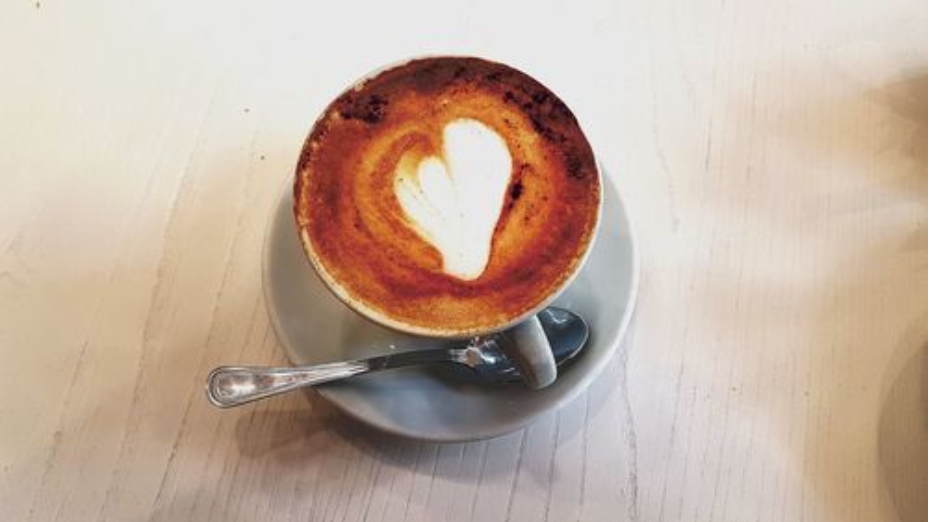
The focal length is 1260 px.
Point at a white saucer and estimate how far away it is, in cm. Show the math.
Location: (442, 387)
Edge pixels: (283, 342), (624, 331)
Apparent size = √((624 − 283)² + (342 − 331)²) = 341 px
Physical size ≈ 12.3 cm
Distance = focal length × physical size / apparent size = 1260 × 12.3 / 341 = 45.4 cm
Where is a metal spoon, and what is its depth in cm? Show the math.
Location: (466, 355)
Edge pixels: (206, 389), (589, 333)
Apparent size = √((589 − 206)² + (389 − 333)²) = 387 px
Physical size ≈ 13.4 cm
Distance = focal length × physical size / apparent size = 1260 × 13.4 / 387 = 43.6 cm
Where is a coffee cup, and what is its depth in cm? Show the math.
Location: (450, 201)
Edge pixels: (323, 112), (565, 287)
Apparent size = √((565 − 323)² + (287 − 112)²) = 299 px
Physical size ≈ 10.4 cm
Distance = focal length × physical size / apparent size = 1260 × 10.4 / 299 = 43.8 cm
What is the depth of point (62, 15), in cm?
53.8
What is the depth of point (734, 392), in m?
0.468
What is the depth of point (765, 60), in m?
0.537
